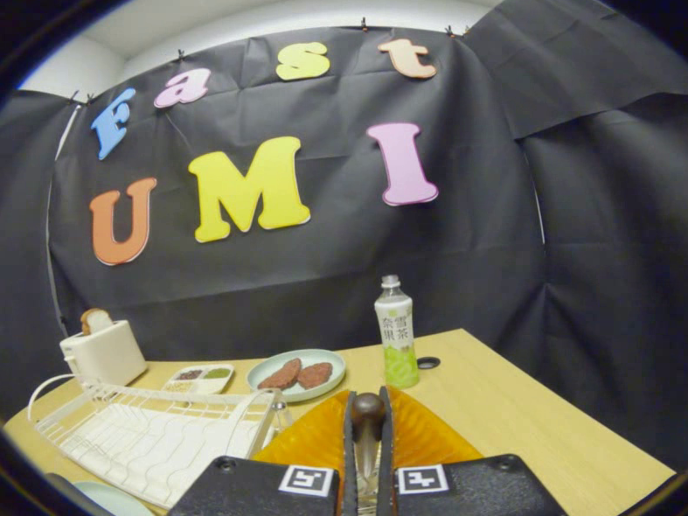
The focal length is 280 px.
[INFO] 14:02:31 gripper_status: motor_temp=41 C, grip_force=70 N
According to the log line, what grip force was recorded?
The recorded grip force was 70 N.

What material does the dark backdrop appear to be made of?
Black fabric or similar sheeting

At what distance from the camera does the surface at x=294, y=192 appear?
roughly 76.6 cm

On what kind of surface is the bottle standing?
The bottle is standing on a light wood-coloured tabletop.

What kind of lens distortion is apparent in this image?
Wide-angle, fisheye-like distortion

